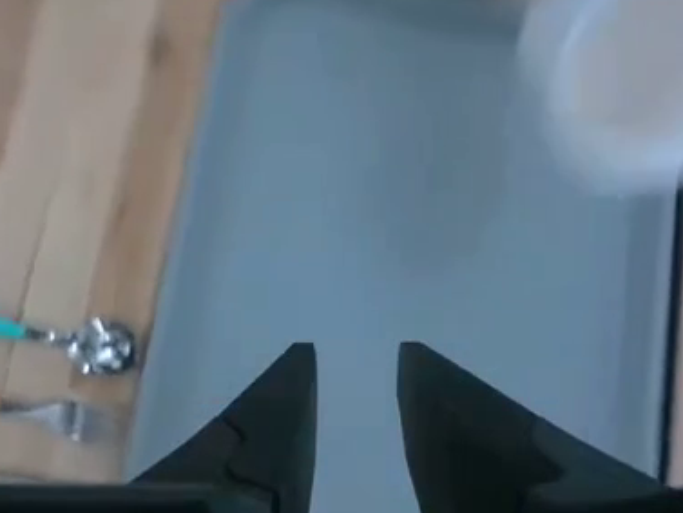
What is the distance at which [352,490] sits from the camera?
40.6 cm

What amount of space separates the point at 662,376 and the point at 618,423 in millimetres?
45

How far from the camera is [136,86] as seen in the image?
44.0 cm

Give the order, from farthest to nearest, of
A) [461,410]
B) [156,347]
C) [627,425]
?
[627,425], [156,347], [461,410]

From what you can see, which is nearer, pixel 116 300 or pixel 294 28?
pixel 116 300

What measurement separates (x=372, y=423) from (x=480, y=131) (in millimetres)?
235

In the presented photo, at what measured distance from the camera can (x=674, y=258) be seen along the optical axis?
446 mm

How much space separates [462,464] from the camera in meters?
0.076

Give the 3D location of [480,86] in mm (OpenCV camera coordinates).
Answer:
(108, -133, 468)

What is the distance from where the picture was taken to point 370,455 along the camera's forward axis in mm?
412

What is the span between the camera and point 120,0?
44.9 cm

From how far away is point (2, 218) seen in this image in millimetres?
412

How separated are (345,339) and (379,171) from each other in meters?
0.129

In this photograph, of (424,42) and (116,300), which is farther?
(424,42)

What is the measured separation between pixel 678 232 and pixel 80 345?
1.449ft

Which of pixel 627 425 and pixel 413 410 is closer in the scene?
pixel 413 410

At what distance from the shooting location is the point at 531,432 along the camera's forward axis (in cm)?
7.2

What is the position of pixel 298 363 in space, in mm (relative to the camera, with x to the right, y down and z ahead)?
(-7, 17, 95)

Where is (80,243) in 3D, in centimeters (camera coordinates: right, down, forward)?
(-19.0, -0.9, 41.5)

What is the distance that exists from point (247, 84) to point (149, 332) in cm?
19.9

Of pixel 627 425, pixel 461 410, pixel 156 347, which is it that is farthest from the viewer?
pixel 627 425

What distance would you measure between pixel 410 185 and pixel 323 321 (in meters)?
0.122

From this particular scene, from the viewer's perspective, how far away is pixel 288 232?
0.432m
